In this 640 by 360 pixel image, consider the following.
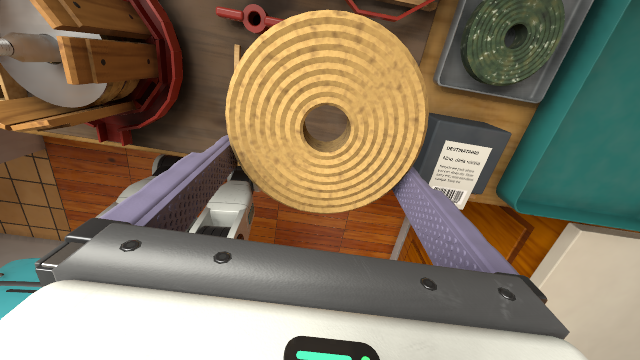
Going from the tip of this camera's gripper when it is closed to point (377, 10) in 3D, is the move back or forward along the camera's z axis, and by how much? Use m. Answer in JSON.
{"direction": "forward", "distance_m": 0.168}

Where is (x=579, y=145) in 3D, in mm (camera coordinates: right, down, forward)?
(478, -64, 473)

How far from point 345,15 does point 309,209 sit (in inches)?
5.04

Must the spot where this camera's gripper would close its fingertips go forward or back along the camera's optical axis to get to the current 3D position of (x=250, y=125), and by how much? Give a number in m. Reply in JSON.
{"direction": "back", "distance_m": 0.039}

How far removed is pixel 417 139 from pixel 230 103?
125 millimetres

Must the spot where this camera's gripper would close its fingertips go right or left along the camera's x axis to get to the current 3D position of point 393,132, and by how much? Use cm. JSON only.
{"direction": "right", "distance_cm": 5.0}

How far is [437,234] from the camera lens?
0.135m

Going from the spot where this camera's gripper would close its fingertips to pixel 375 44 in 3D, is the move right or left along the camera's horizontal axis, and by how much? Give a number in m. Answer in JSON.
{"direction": "right", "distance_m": 0.033}

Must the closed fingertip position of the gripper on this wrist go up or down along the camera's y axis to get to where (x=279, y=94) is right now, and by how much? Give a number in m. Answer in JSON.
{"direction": "up", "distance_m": 0.040}

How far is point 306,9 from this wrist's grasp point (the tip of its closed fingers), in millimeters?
290

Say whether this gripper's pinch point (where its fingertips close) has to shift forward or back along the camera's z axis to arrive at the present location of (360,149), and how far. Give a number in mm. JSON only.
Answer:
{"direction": "back", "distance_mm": 31}

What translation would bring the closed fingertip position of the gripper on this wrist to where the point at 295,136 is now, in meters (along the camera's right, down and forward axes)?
(-0.015, -0.016, -0.035)

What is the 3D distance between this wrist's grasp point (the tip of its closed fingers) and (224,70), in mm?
300

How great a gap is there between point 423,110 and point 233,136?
125 mm

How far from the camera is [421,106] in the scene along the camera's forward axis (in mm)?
164

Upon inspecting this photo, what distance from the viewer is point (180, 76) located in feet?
1.249

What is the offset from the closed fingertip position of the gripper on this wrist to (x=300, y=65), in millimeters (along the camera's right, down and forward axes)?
(-10, -55, -54)

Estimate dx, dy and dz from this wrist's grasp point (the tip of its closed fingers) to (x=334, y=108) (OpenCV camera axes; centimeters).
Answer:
(2.6, -10.8, 22.8)

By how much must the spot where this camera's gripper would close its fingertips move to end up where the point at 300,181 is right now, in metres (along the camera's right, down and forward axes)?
(-0.013, 0.014, -0.021)

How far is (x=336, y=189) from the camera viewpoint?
18.8 centimetres
